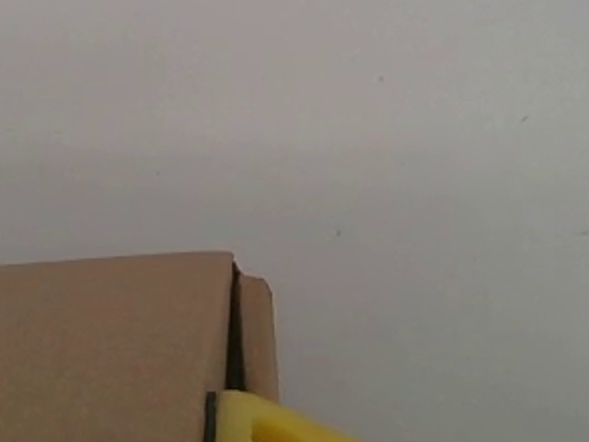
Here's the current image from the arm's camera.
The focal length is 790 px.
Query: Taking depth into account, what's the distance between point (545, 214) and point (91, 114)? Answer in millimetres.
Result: 122
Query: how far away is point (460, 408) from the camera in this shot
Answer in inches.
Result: 7.1
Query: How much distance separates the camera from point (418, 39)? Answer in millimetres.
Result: 228
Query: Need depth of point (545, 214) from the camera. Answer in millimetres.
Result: 202
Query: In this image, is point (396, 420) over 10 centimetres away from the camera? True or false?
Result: true
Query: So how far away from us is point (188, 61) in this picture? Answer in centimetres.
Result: 22.5
